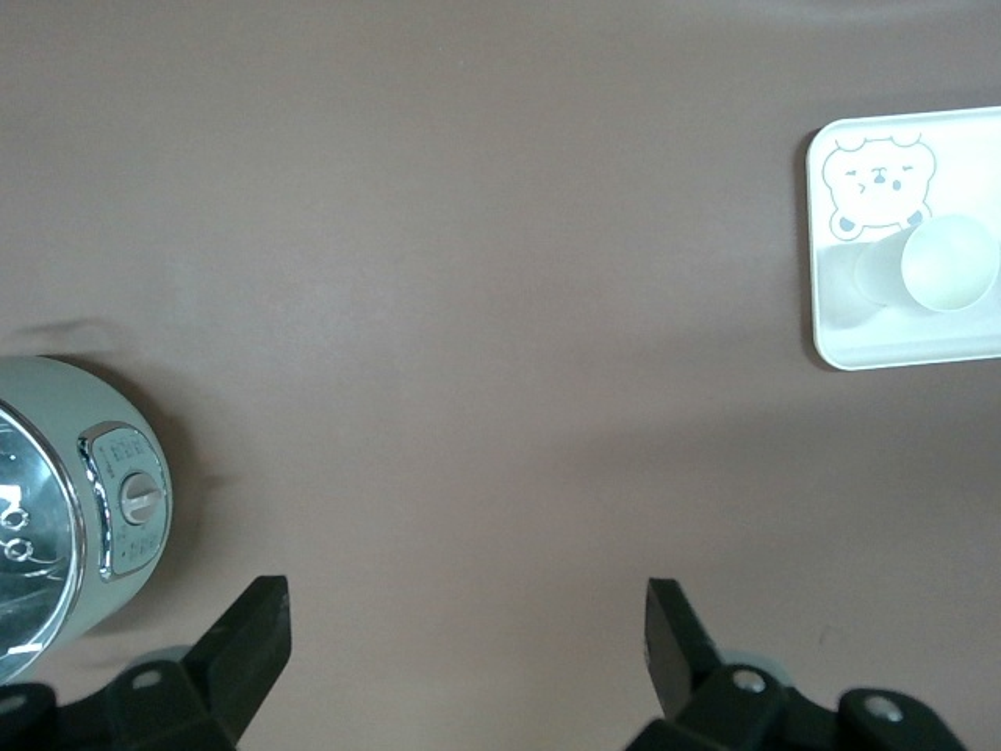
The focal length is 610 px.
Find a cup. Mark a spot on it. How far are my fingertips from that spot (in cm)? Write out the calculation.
Where the fingertips would meet: at (467, 611), depth ≈ 16.4 cm
Cup: at (940, 265), depth ≈ 47.3 cm
Forward = object depth − fingertip depth = 47.3 − 16.4 = 30.9 cm
Right of the fingertips ≈ 35.3 cm
Down from the fingertips ≈ -15.4 cm
Total distance = √(forward² + right² + down²) = √(30.9² + 35.3² + (-15.4)²) = 49.4 cm
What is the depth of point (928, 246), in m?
0.470
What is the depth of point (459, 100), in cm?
53.4
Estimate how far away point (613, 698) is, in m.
0.582
